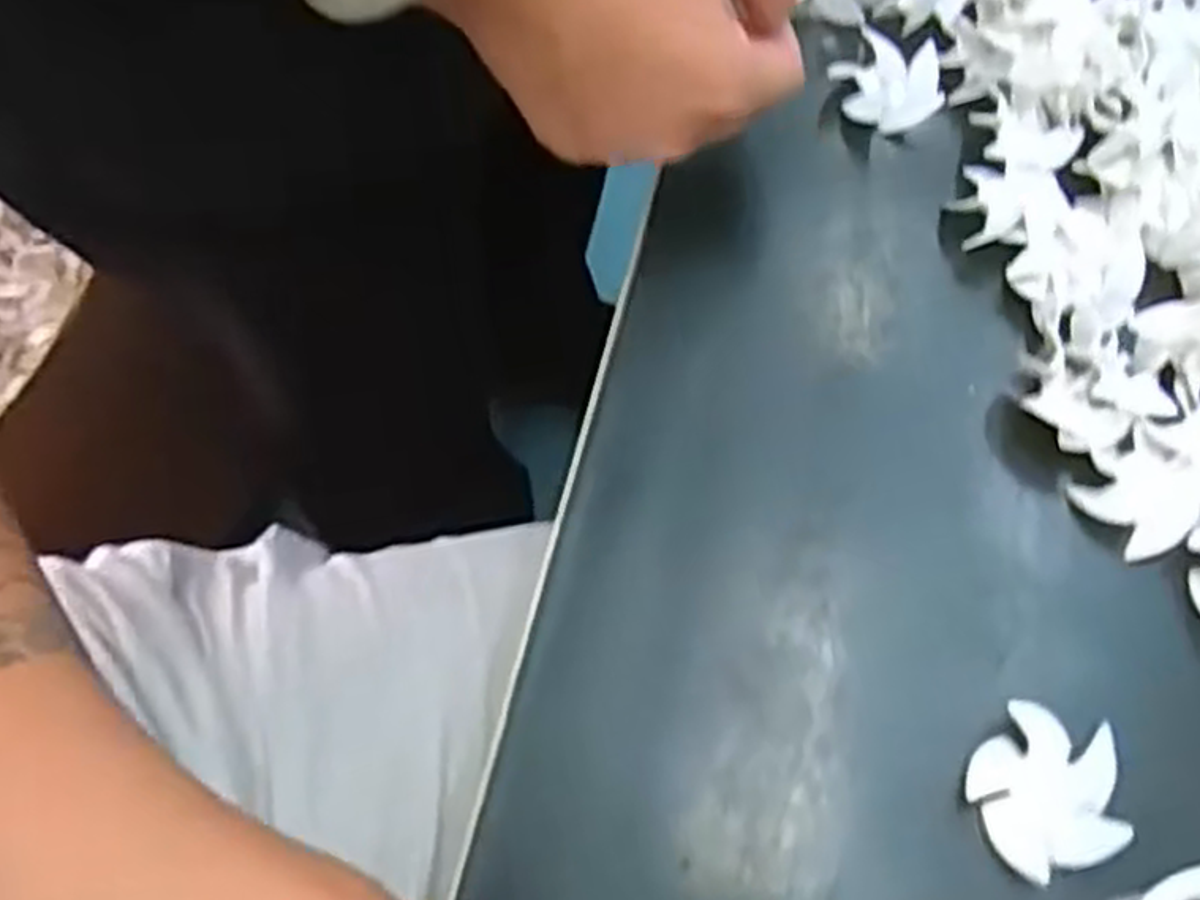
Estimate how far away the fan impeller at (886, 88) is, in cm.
43.7
